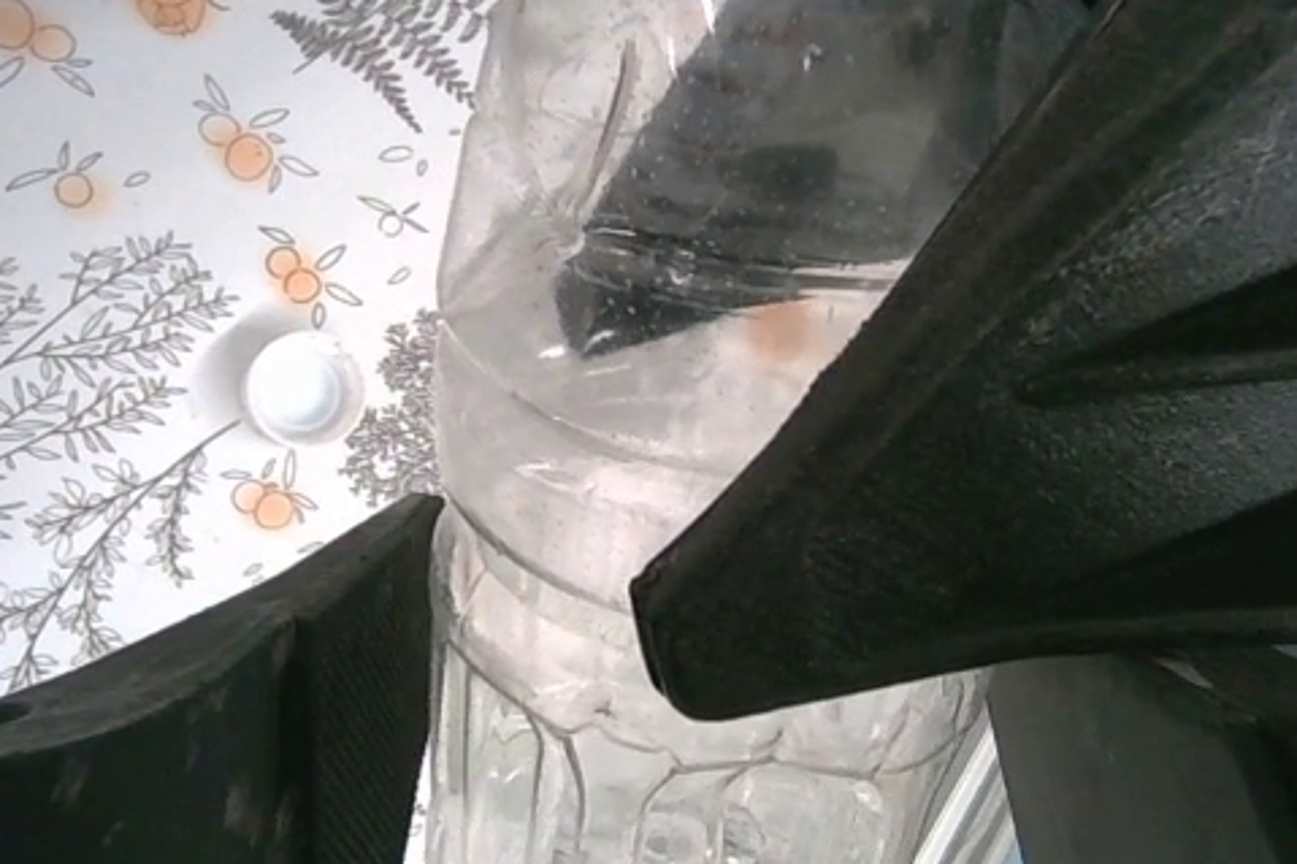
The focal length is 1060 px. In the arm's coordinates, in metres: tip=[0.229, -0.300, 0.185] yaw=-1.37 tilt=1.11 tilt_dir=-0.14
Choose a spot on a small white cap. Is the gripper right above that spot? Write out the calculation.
Small white cap: at (307, 383)
Where the gripper would land: (705, 520)
Error right in the picture ≈ -0.018 m
Error up in the picture ≈ 0.038 m
Picture right, in the arm's axes = (cos(yaw), sin(yaw)) = (cos(-1.37), sin(-1.37)) = (0.199, -0.980)
Picture up, in the arm's axes = (-sin(yaw), cos(yaw)) = (0.980, 0.199)
Move = error right · picture right + error up · picture up = -0.018 · (0.199, -0.980) + 0.038 · (0.980, 0.199) = (0.034, 0.025) m
Goal = tip + move = (0.229, -0.300) + (0.034, 0.025) = (0.263, -0.275) m
Distance to move = √(0.034² + 0.025²) = 0.042 m
Lined up (within 0.02 m)? 0.042 ≥ 0.02, so no
